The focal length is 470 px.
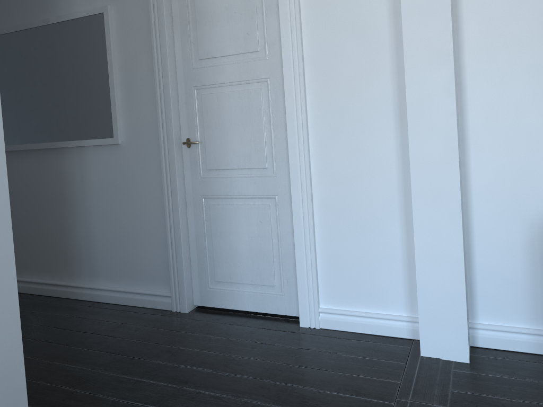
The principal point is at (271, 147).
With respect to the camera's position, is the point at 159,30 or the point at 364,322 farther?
the point at 159,30

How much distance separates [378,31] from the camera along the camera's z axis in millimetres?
2499

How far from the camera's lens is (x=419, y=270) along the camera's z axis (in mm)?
2295

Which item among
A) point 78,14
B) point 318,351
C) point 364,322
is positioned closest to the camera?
point 318,351

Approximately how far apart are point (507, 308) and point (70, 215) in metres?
2.95

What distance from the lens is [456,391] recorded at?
200cm

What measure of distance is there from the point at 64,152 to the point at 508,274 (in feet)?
9.93

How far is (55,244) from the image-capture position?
3590mm

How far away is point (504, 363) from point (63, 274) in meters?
3.02

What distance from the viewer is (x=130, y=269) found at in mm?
3302

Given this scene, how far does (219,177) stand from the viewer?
3.02 meters

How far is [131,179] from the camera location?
3.25 meters

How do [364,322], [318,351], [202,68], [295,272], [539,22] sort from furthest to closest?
1. [202,68]
2. [295,272]
3. [364,322]
4. [318,351]
5. [539,22]

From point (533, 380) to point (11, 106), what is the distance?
382 cm

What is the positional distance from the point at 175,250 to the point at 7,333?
147cm

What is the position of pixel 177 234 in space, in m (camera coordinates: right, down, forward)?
(-0.62, 0.57, 3.08)

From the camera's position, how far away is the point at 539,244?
2.25 metres

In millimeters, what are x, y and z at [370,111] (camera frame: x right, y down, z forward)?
(539, -201, 2543)

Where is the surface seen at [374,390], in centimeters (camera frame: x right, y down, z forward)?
(45, 107, 206)

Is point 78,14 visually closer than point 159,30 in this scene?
No

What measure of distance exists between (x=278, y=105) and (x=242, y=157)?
405mm

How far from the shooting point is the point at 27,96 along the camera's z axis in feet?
11.8

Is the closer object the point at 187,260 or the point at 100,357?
the point at 100,357
